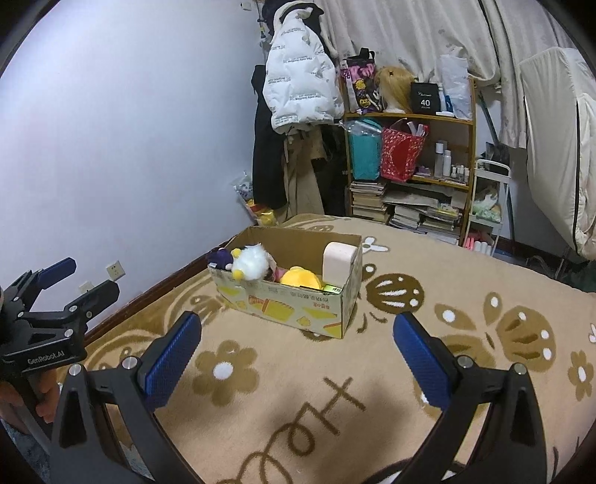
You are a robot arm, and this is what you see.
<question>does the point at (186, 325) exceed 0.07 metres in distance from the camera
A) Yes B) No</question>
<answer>A</answer>
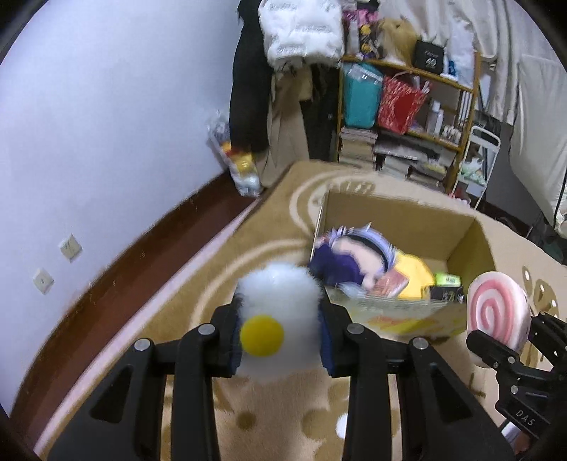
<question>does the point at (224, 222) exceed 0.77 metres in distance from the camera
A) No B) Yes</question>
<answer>B</answer>
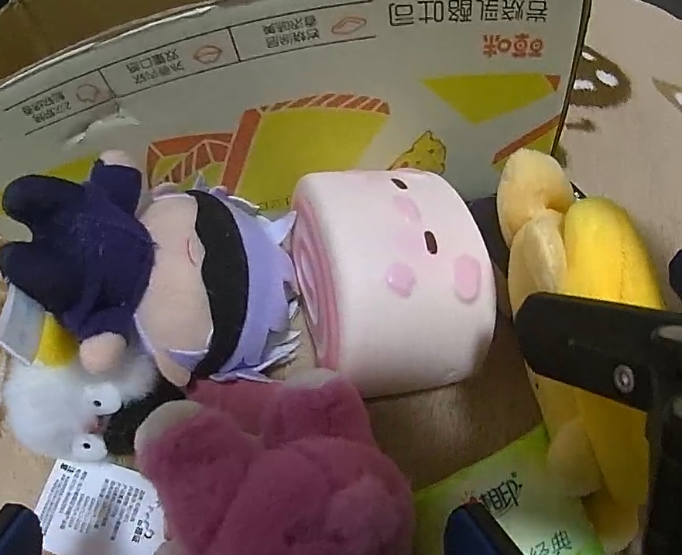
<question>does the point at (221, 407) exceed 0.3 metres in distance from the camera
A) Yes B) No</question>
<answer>B</answer>
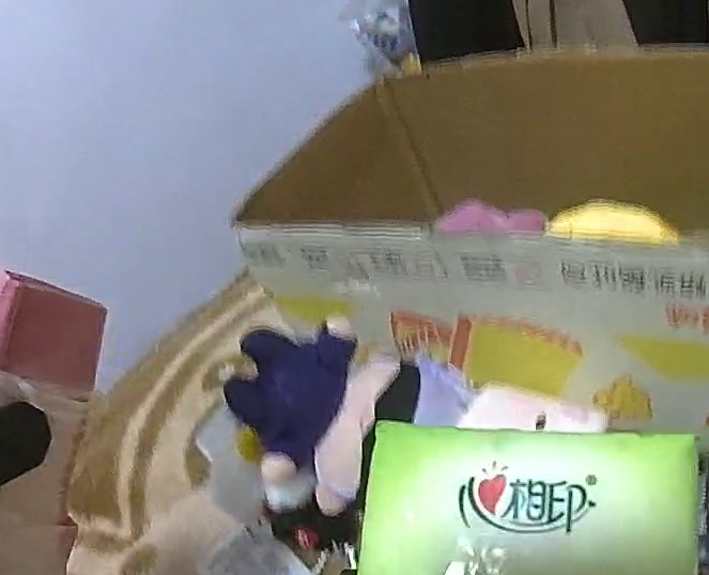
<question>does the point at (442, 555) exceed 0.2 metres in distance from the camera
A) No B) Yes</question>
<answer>A</answer>
